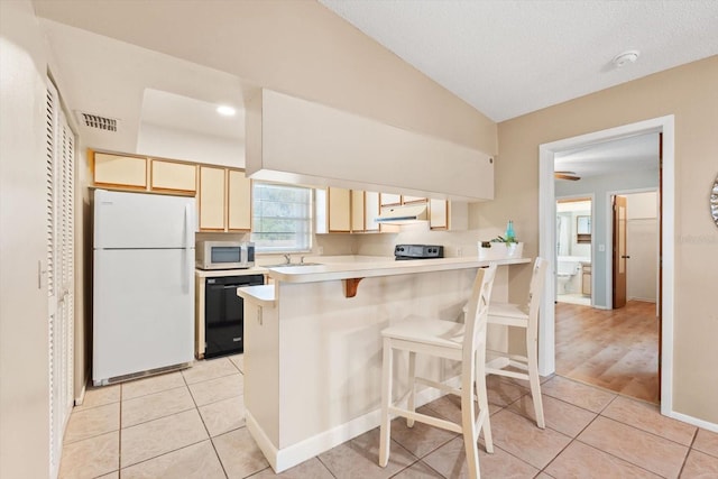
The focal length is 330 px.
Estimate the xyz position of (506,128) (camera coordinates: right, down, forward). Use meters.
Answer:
(1.47, -1.11, 3.30)

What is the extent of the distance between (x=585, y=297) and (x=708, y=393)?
5583 mm

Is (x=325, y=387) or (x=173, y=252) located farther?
(x=173, y=252)

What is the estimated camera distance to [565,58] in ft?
7.66

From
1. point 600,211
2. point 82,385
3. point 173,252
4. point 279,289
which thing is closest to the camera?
point 279,289

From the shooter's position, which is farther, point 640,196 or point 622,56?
point 640,196

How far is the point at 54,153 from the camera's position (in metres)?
1.68

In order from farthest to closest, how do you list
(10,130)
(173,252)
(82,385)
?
(173,252) → (82,385) → (10,130)

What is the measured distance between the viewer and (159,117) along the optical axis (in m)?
3.25

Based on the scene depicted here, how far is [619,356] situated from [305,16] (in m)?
4.31

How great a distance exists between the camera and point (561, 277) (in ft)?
25.1

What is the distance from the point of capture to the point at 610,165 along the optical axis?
521 centimetres

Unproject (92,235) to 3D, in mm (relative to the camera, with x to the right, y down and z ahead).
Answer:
(-2378, -40, 2947)

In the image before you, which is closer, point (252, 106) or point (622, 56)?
point (252, 106)

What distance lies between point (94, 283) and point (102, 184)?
0.98 metres

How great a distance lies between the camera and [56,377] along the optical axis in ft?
5.87

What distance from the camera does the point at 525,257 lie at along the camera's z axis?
3145 mm

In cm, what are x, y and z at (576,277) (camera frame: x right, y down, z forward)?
(504, 89, 767)

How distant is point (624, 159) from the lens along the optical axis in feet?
15.9

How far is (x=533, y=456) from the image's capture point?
1.89 meters

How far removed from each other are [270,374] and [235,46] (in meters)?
1.76

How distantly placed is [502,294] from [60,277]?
3447mm

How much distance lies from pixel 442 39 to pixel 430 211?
182cm
